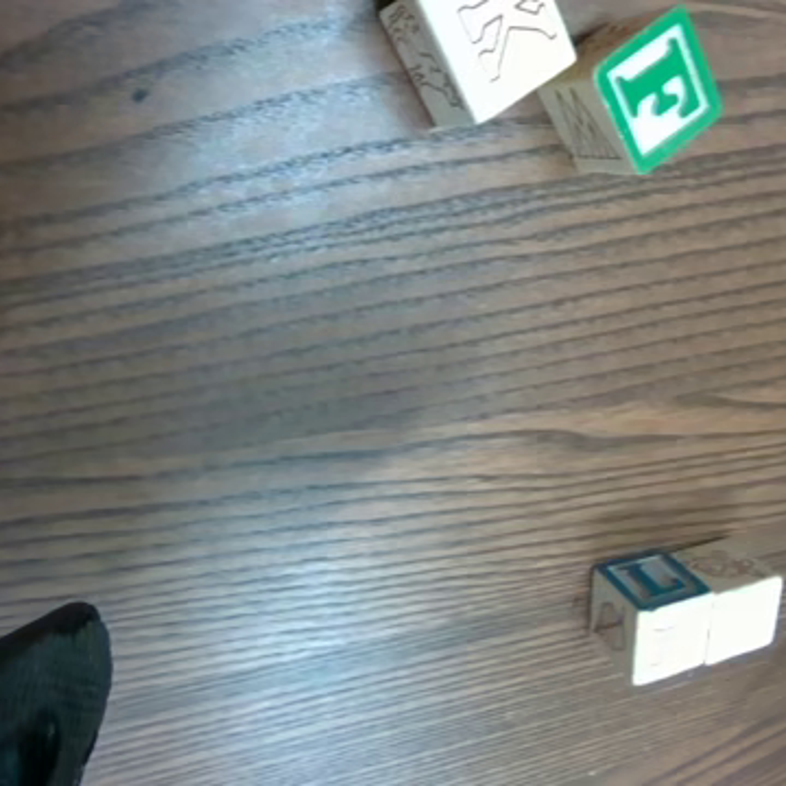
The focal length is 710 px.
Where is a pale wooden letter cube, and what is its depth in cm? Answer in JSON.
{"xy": [634, 99], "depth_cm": 17.0}
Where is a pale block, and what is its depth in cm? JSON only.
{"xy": [741, 579], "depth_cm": 24.8}
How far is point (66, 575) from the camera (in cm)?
18.4
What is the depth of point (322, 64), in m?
0.17
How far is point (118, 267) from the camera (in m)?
0.17
